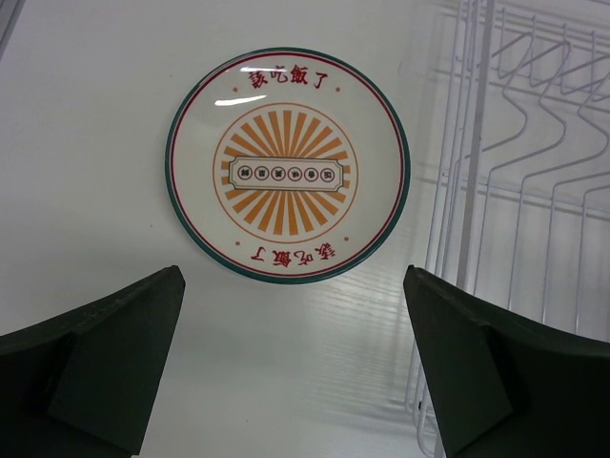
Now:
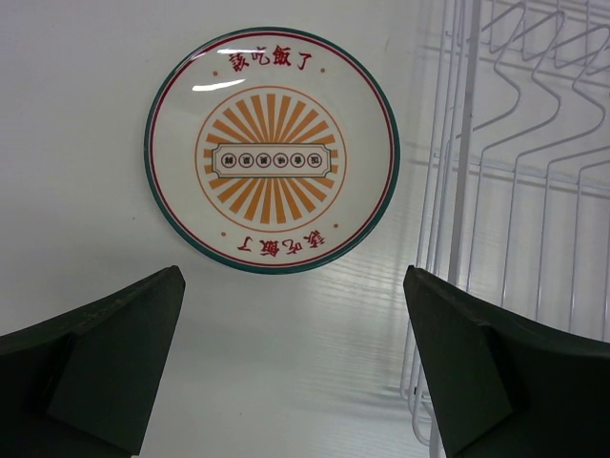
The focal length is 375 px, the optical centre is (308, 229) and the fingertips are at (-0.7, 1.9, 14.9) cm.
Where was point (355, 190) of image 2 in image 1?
[366, 205]
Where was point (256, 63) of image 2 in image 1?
[275, 81]
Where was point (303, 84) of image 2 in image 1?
[318, 102]
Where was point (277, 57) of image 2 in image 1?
[295, 76]
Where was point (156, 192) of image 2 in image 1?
[175, 200]
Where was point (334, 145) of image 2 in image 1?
[346, 161]
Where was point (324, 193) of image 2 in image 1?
[336, 207]
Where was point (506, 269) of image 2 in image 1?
[511, 288]
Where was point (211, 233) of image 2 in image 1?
[225, 242]
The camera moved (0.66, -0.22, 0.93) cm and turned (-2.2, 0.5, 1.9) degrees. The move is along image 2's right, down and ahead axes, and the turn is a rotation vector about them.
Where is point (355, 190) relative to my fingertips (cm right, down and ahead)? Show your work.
In image 1: (366, 205)
Lens distortion: small
Without the rotation = (366, 205) rotated by (2.2, -0.5, -1.9) degrees = (362, 189)
Parallax in x = 362 − 355 = 7 px, too small to triangulate
Depth by eye ≈ 30.7 cm
Right of the camera = (x − centre x) × depth ÷ focal length = (355 − 308) × 30.7 ÷ 375 = 3.8 cm
Down from the camera = (y − centre y) × depth ÷ focal length = (190 − 229) × 30.7 ÷ 375 = -3.2 cm
Offset = (right, down, depth) − fingertips = (3.8, -3.2, 30.7) − (-0.7, 1.9, 14.9) = (4.5, -5.1, 15.8) cm
Between the fingers? no
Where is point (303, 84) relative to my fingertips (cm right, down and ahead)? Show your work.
In image 1: (318, 102)
Lens distortion: small
Without the rotation = (318, 102) rotated by (2.2, -0.5, -1.9) degrees = (310, 86)
Parallax in x = 310 − 303 = 7 px, too small to triangulate
Depth by eye ≈ 31.4 cm
Right of the camera = (x − centre x) × depth ÷ focal length = (303 − 308) × 31.4 ÷ 375 = -0.4 cm
Down from the camera = (y − centre y) × depth ÷ focal length = (84 − 229) × 31.4 ÷ 375 = -12.1 cm
Offset = (right, down, depth) − fingertips = (-0.4, -12.1, 31.4) − (-0.7, 1.9, 14.9) = (0.3, -14.0, 16.5) cm
Between the fingers? no
